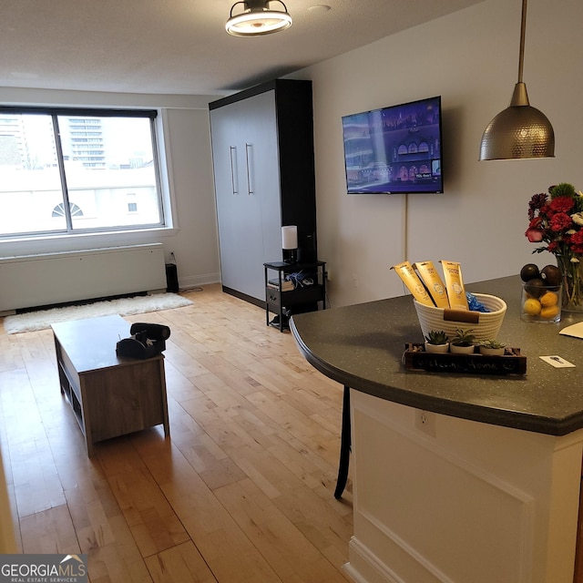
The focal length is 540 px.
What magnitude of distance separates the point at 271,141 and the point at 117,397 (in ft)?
10.2

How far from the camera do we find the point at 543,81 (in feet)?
9.93

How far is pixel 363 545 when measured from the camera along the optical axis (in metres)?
1.84

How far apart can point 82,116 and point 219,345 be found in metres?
3.62

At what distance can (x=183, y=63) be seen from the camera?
15.5 feet

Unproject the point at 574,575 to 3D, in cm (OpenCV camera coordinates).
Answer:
(69, 69, 130)

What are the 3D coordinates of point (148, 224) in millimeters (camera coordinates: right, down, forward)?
(-1869, -872, 6996)

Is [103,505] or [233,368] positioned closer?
[103,505]

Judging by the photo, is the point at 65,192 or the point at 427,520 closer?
the point at 427,520

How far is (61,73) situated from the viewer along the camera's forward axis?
5.00 meters

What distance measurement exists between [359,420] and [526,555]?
633 mm

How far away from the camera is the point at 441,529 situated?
1.52 m

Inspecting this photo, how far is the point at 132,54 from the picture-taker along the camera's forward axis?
433 cm

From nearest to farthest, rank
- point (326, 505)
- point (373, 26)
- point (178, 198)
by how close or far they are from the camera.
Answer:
point (326, 505) → point (373, 26) → point (178, 198)

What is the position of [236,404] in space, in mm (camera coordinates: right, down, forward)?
(-347, 708, 3381)

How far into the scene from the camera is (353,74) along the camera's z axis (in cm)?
450

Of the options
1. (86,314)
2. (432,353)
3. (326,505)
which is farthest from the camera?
(86,314)

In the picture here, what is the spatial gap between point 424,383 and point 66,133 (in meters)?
6.19

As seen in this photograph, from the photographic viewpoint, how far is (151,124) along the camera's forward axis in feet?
22.3

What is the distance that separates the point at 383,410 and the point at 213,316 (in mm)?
4071

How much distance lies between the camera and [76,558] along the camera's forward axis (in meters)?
1.71

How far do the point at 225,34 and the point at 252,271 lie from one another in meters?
2.60

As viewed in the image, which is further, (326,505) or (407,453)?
(326,505)
